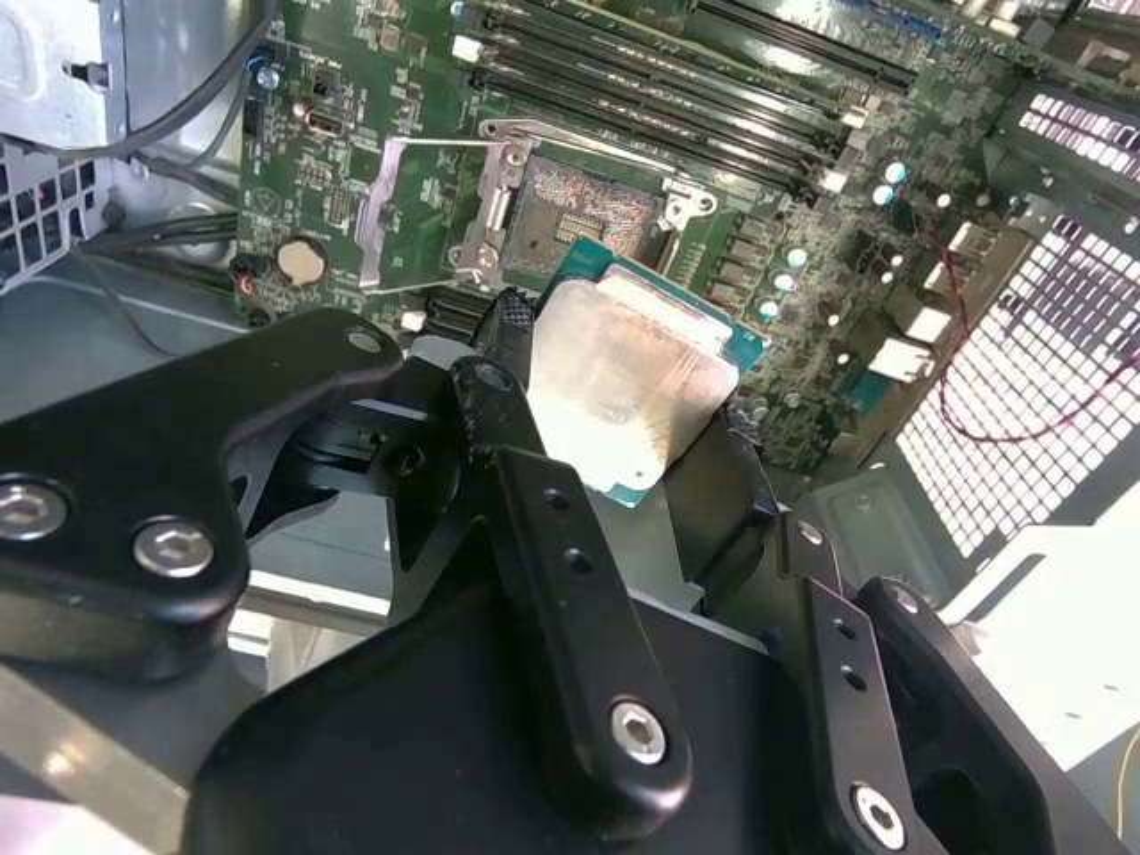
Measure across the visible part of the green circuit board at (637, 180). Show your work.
Actual span: about 27.3 cm
Edges: (282, 81), (920, 259)
Span in pixels = sqrt((920 - 282)^2 + (259 - 81)^2) = 662 px
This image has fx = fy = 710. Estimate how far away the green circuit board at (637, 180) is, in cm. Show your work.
Depth = focal length * actual span / span in pixels = 710 * 27.3 / 662 = 29.3 cm
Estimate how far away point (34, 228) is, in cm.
27.2
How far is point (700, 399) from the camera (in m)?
0.146
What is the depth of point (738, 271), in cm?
30.9
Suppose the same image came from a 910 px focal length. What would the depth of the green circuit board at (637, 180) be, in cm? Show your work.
Depth = focal length * actual span / span in pixels = 910 * 27.3 / 662 = 37.5 cm
